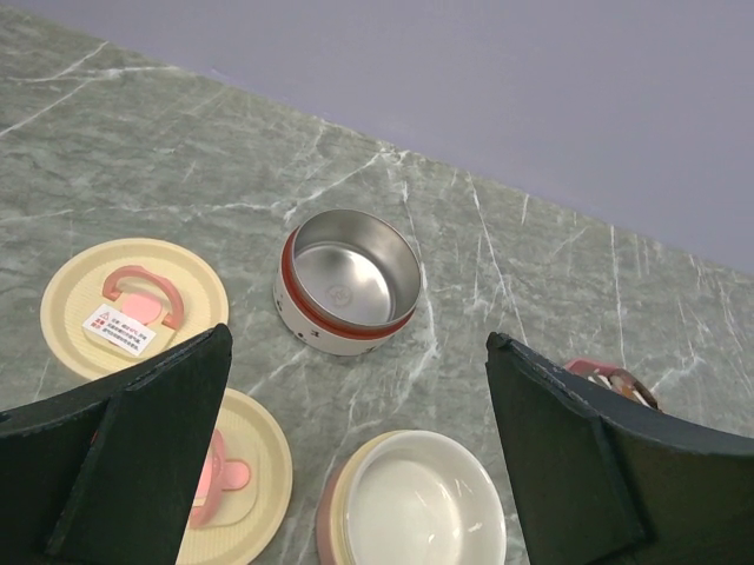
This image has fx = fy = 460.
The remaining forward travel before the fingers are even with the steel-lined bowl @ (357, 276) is 7.4 inches.
